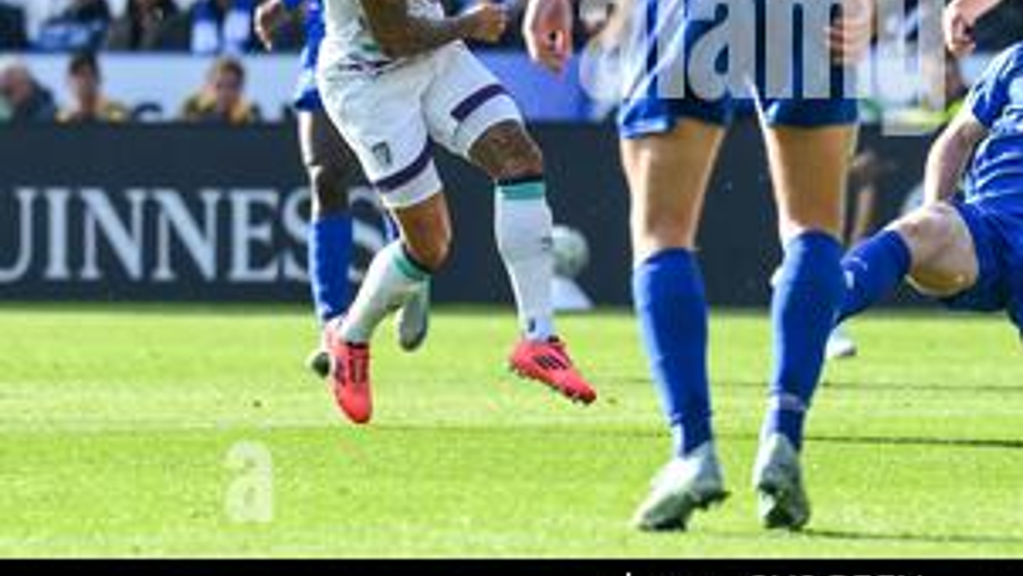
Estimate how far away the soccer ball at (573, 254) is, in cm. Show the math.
Edges: (567, 224), (572, 278)
True size: about 29.9 cm
Apparent size = sqrt((572 - 567)^2 + (278 - 224)^2) = 54 px
Focal length: about 3900 px
Depth = focal length * true size / apparent size = 3900 * 29.9 / 54 = 2159.4 cm
